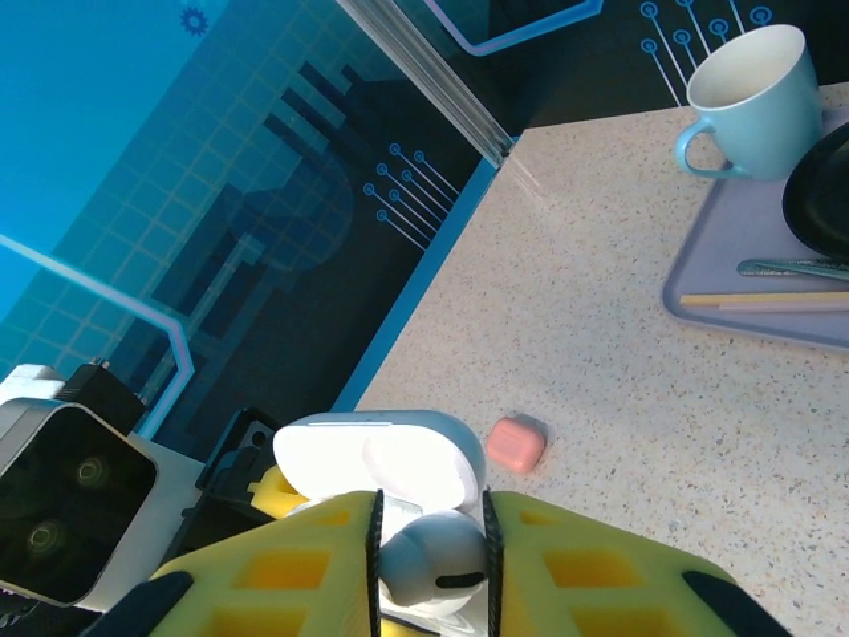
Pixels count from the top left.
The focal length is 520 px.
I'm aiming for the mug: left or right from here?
right

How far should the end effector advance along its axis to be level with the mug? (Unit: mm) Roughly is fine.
364 mm

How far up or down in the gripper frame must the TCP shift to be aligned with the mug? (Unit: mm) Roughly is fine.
up 32 mm

